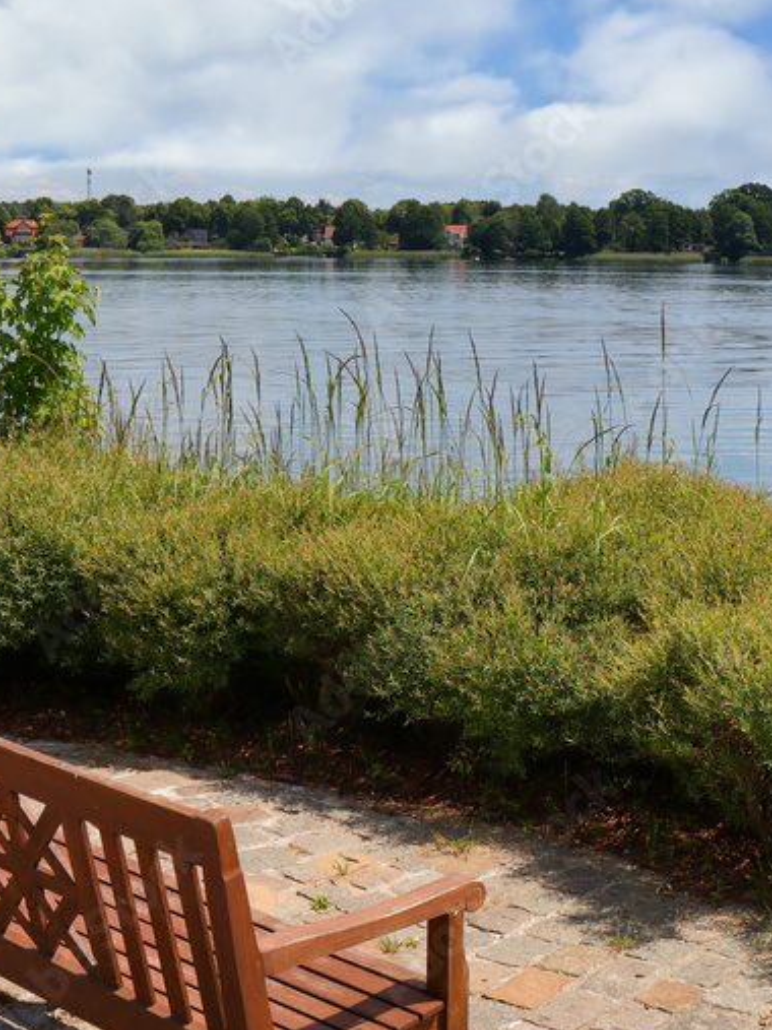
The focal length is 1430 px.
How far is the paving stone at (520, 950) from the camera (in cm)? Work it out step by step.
Endpoints: (477, 953), (553, 943)
Physical size ≈ 22.8 cm
Size in pixels = √((553 - 477)² + (953 - 943)²) = 77 px
Depth = focal length × physical size / size in pixels = 1430 × 22.8 / 77 = 423.4 cm
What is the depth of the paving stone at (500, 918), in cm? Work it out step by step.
Endpoints: (467, 920), (532, 920)
Physical size ≈ 20.3 cm
Size in pixels = 532 - 467 = 65 px
Depth = focal length × physical size / size in pixels = 1430 × 20.3 / 65 = 446.6 cm
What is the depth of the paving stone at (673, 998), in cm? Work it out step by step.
Endpoints: (642, 990), (696, 1003)
Physical size ≈ 15.2 cm
Size in pixels = √((696 - 642)² + (1003 - 990)²) = 56 px
Depth = focal length × physical size / size in pixels = 1430 × 15.2 / 56 = 388.1 cm
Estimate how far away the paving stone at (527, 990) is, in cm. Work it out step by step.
Endpoints: (486, 995), (569, 979)
Physical size ≈ 23.7 cm
Size in pixels = √((569 - 486)² + (995 - 979)²) = 85 px
Depth = focal length × physical size / size in pixels = 1430 × 23.7 / 85 = 398.7 cm
